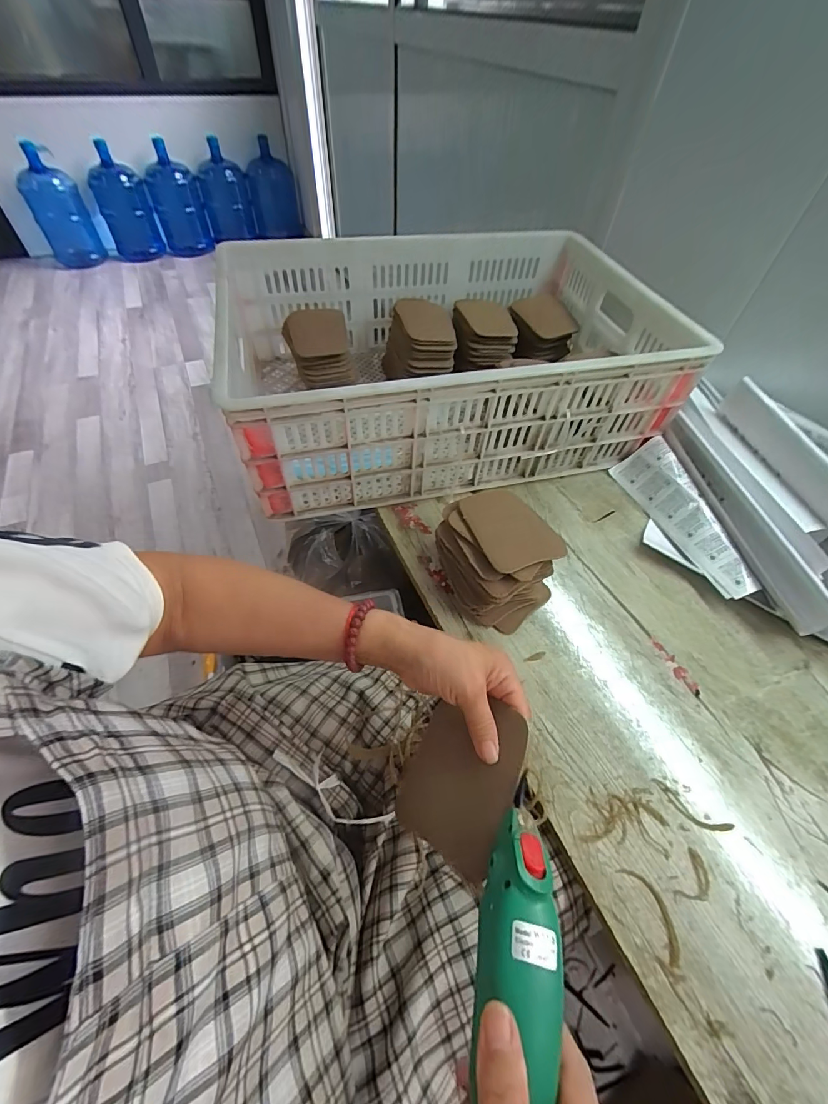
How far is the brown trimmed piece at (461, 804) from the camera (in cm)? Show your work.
Opposite edges: (507, 704), (447, 863)
Real size ~ 13.2 cm
Size in the image = sqrt((507 - 447)**2 + (863 - 704)**2) = 170 px
Focal length ~ 410 px
Distance = focal length * real size / size in the image = 410 * 13.2 / 170 = 31.8 cm
